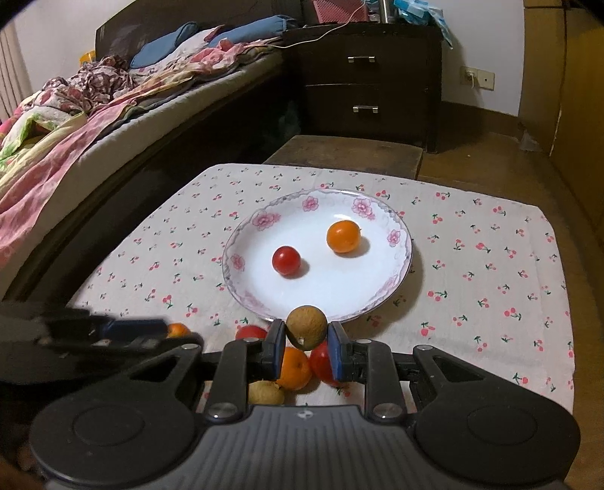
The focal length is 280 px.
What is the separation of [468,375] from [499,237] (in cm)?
28.8

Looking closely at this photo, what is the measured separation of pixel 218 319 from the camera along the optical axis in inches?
10.61

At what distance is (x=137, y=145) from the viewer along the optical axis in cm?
43.0

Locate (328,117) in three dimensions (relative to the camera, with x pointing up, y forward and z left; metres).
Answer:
(0.570, 1.001, -0.095)

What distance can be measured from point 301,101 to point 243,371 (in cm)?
112.6

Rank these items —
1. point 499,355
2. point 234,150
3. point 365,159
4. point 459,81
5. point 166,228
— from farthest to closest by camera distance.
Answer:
point 459,81 → point 234,150 → point 365,159 → point 166,228 → point 499,355

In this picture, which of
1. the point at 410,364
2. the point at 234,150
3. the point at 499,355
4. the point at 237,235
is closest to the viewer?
the point at 410,364

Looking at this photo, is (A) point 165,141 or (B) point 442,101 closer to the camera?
(A) point 165,141

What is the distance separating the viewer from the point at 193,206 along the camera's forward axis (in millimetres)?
422

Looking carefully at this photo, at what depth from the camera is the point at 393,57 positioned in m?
0.74

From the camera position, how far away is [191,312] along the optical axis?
0.28 meters

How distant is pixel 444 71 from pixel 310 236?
1.29 metres

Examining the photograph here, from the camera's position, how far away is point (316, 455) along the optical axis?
4.4 centimetres

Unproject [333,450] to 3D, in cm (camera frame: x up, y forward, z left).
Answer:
(-3.6, 4.5, -0.5)

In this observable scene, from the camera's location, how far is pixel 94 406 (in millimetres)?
46

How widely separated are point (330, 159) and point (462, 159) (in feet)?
2.50

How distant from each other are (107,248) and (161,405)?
0.47 m

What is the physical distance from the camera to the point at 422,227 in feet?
1.03

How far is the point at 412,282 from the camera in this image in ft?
0.87

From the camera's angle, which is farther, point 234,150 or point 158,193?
point 234,150

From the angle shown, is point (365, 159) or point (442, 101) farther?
point (442, 101)

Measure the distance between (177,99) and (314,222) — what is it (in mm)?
449

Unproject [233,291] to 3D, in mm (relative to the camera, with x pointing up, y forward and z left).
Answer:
(-26, 246, 64)
